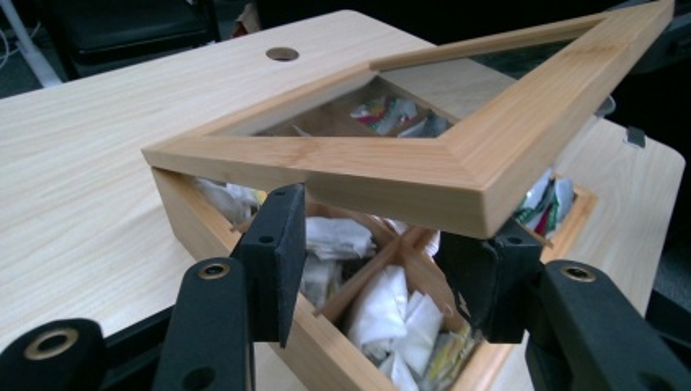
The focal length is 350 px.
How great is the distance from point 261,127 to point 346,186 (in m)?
0.194

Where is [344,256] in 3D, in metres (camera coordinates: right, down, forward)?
(0.000, 0.035, 0.200)

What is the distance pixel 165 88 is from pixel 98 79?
0.273ft

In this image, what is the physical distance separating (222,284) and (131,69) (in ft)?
1.635

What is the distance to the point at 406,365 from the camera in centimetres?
18.2

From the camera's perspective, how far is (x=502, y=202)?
0.076 meters

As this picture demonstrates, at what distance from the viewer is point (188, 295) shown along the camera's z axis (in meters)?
0.063

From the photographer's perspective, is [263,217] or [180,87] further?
[180,87]

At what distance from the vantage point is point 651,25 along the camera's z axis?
17.8 centimetres

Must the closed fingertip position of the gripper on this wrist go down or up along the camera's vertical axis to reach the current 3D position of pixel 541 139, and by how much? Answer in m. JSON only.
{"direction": "up", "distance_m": 0.020}

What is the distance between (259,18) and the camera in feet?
5.295

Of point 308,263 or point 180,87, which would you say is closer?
point 308,263

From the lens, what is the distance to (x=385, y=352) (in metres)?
0.180

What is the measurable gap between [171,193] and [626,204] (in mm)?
446

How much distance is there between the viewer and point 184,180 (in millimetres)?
224

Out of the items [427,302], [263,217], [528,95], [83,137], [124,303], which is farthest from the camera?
[83,137]

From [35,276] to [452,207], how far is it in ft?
0.986

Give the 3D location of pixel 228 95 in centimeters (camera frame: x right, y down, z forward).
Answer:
(-14.2, -12.3, 43.6)

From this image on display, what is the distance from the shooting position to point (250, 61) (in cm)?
50.6

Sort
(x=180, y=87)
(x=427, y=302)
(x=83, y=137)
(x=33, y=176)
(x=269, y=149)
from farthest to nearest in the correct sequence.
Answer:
1. (x=180, y=87)
2. (x=83, y=137)
3. (x=33, y=176)
4. (x=427, y=302)
5. (x=269, y=149)

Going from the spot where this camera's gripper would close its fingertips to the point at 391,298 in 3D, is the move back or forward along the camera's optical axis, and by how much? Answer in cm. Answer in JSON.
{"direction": "forward", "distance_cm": 8.2}

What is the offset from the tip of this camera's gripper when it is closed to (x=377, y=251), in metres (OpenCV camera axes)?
(0.010, 0.029, 0.105)

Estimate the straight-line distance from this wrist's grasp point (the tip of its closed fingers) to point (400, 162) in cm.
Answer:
2.6

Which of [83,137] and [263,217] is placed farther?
[83,137]

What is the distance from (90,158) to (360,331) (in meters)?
0.310

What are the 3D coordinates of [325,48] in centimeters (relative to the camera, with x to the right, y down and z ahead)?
(-3.0, -23.4, 56.3)

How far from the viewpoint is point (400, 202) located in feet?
0.284
